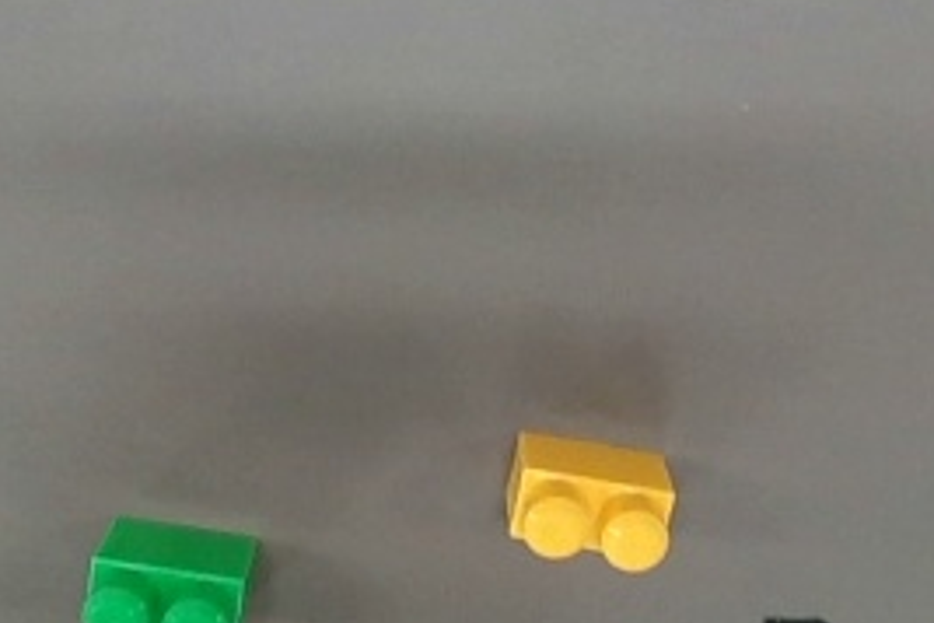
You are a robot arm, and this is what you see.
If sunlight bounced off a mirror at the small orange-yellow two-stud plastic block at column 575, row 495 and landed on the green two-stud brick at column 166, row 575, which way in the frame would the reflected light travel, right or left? left
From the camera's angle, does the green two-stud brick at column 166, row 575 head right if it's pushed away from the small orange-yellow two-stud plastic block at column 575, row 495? no
